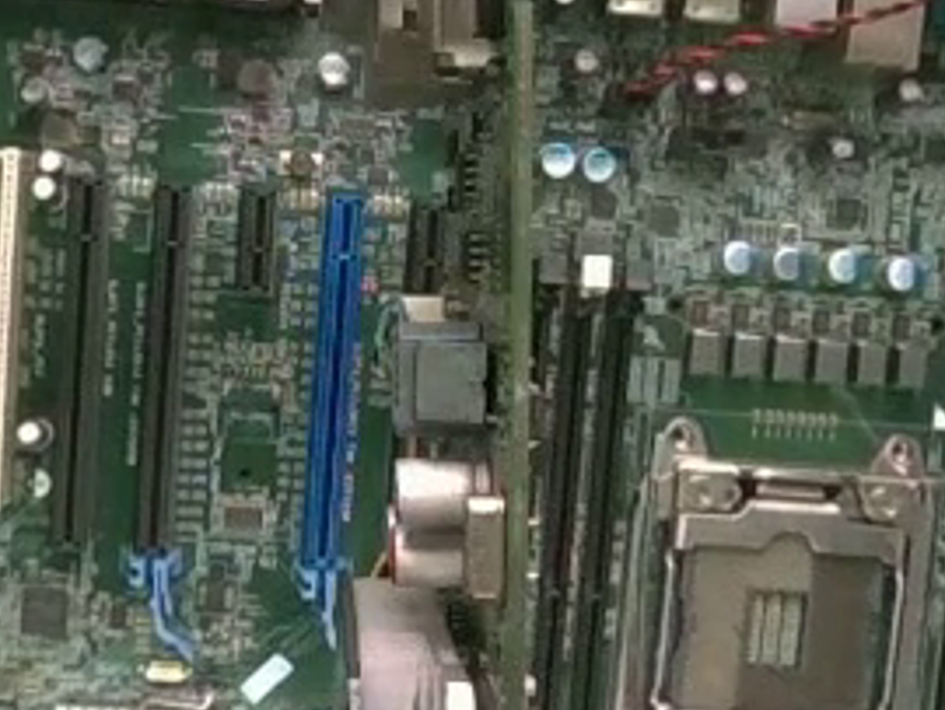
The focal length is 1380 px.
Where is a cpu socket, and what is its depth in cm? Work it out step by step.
Location: (771, 582)
Edge pixels: (621, 616), (921, 638)
Size in the image = sqrt((921 - 621)^2 + (638 - 616)^2) = 301 px
Physical size ≈ 7.7 cm
Depth = focal length * physical size / size in the image = 1380 * 7.7 / 301 = 35.3 cm
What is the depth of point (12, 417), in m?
0.328
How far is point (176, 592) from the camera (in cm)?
33.8
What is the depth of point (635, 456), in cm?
33.9
